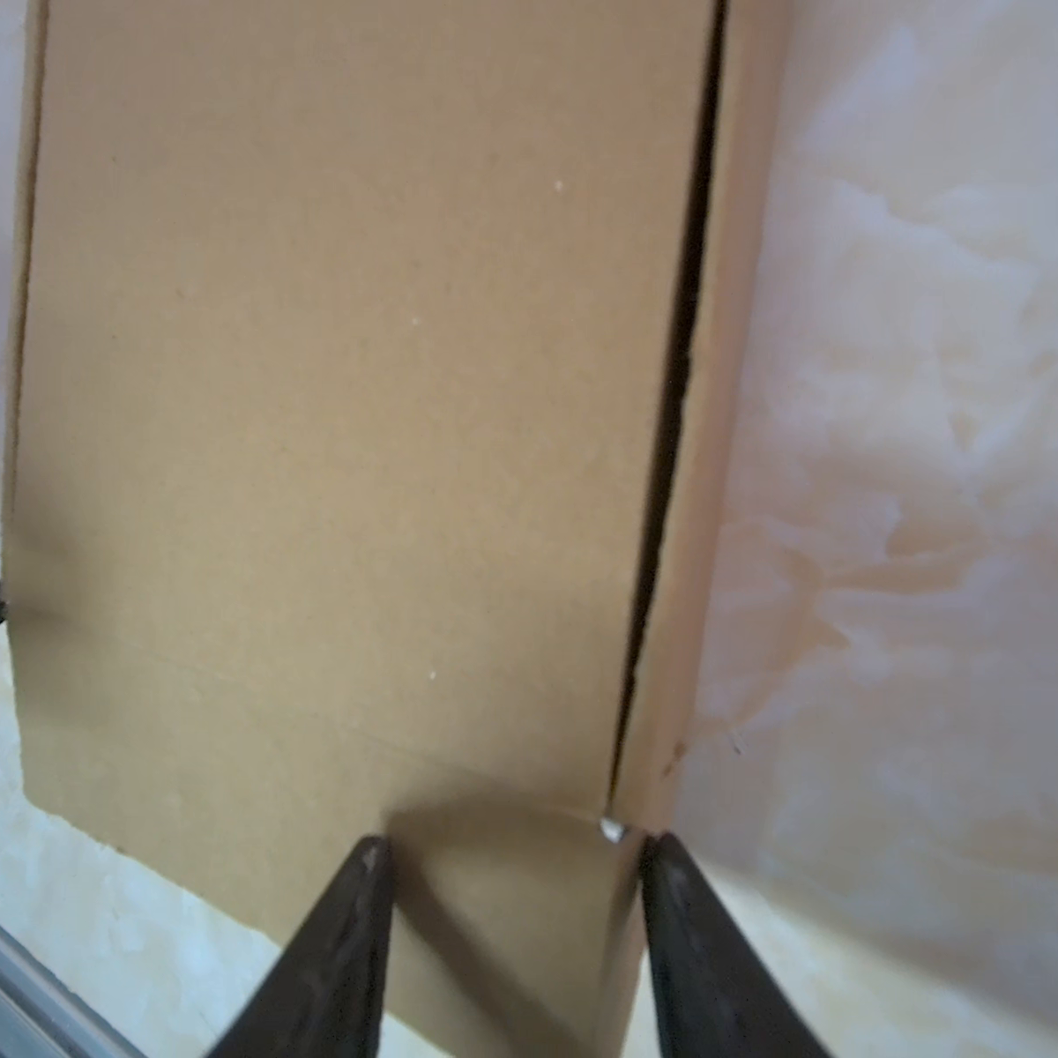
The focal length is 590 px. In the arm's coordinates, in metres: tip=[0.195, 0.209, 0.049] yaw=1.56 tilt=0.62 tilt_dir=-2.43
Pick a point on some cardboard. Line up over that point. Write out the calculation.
Cardboard: pixel (387, 306)
Going straight down, the gripper lands at: (507, 870)
Error right in the image ~ -0.016 m
Error up in the image ~ 0.083 m
Image right, in the arm's axes = (cos(yaw), sin(yaw)) = (cos(1.56), sin(1.56)) = (0.011, 1.000)
Image up, in the arm's axes = (-sin(yaw), cos(yaw)) = (-1.000, 0.011)
Move = error right * image right + error up * image up = -0.016 * (0.011, 1.000) + 0.083 * (-1.000, 0.011) = (-0.083, -0.015) m
Goal = tip + move = (0.195, 0.209) + (-0.083, -0.015) = (0.112, 0.194) m
Length of the move = sqrt((-0.083)**2 + (-0.015)**2) = 0.084 m
Lined up to begin with (within 0.02 m)? 0.084 >= 0.02, so no
